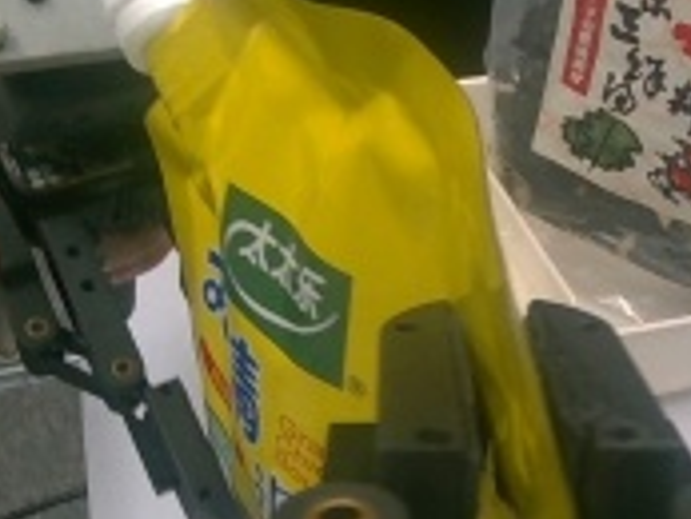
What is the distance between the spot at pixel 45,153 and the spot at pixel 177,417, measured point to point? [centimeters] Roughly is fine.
8 cm
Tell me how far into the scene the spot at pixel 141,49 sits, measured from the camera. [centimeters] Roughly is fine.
17 cm
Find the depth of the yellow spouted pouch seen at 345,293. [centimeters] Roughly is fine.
13 cm
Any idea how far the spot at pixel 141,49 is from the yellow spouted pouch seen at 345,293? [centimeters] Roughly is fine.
7 cm
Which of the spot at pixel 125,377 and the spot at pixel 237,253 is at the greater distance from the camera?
the spot at pixel 125,377
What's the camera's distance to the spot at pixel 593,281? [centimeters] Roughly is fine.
39 cm
